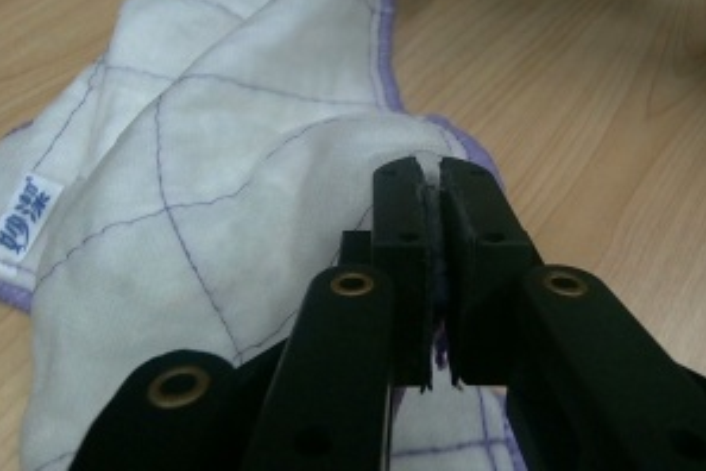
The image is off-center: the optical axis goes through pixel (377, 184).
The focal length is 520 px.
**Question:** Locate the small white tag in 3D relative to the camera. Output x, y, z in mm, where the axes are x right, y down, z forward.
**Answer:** (-116, 14, 165)

